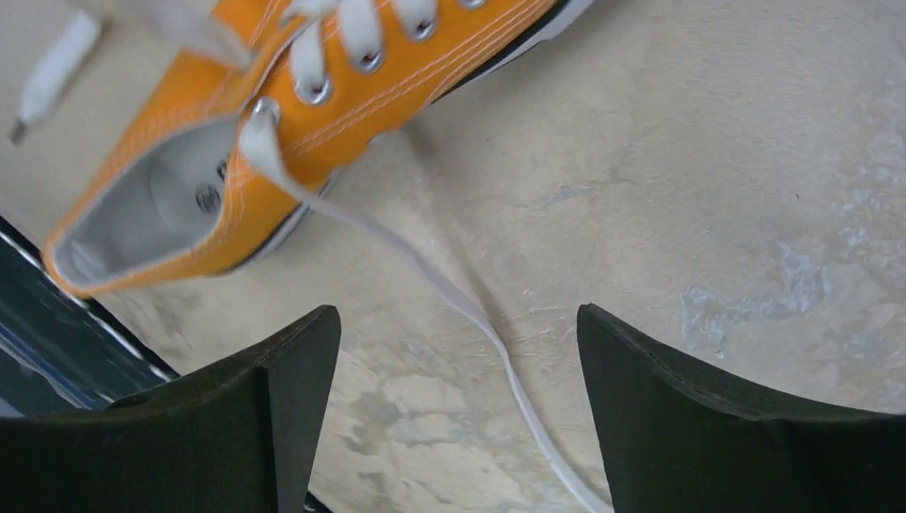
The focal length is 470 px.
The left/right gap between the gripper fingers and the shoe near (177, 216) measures 0.120 m to the left.
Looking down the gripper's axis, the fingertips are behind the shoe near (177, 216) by 0.058 m.
